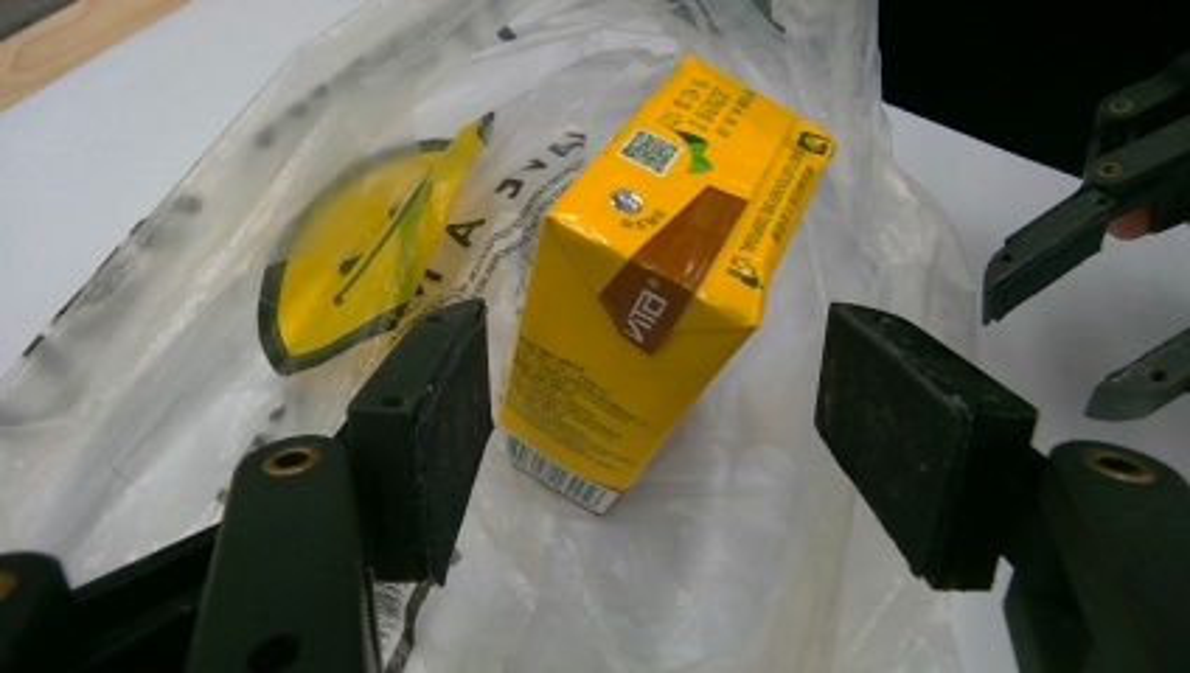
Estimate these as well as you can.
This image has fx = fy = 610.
Q: The yellow drink carton less wide than 2.3 cm? (yes/no)
A: No.
Q: How long is the yellow drink carton please?
A: 11.9 cm.
Q: Quick one: depth of the yellow drink carton?
A: 10.8 cm.
